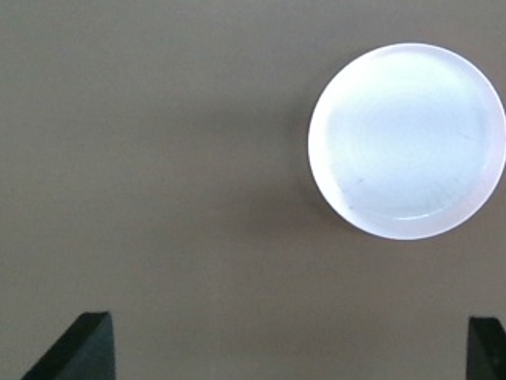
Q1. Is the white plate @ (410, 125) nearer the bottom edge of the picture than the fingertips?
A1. no

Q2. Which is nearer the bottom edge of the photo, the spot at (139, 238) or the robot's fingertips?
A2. the robot's fingertips

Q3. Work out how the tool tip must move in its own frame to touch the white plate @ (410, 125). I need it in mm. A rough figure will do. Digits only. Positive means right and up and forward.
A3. (84, 1, 399)

